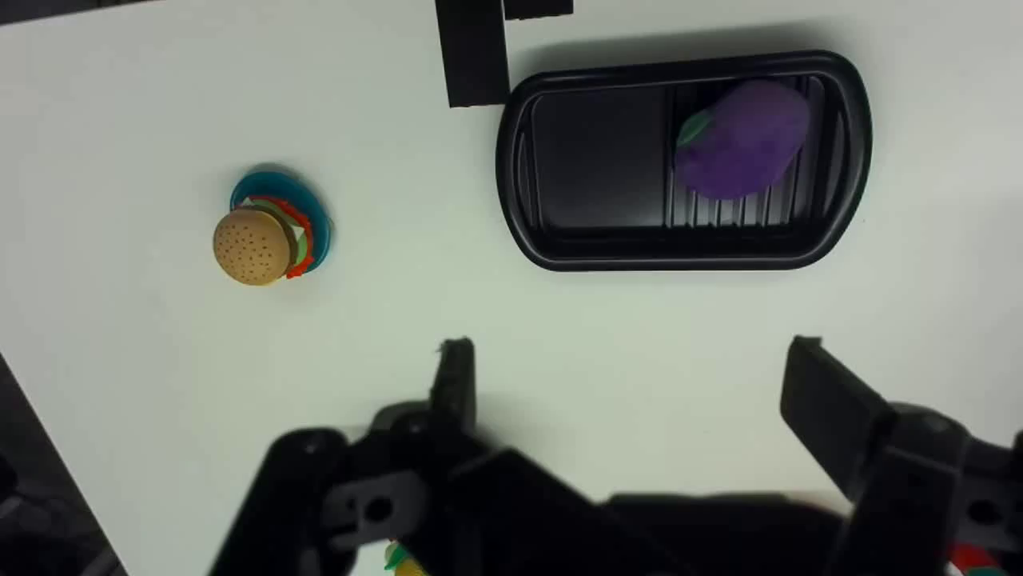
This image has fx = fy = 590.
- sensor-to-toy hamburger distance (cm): 49.5
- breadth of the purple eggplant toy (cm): 6.4
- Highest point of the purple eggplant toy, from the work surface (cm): 7.2
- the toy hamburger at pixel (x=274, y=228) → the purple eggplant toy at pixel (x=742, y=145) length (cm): 37.0
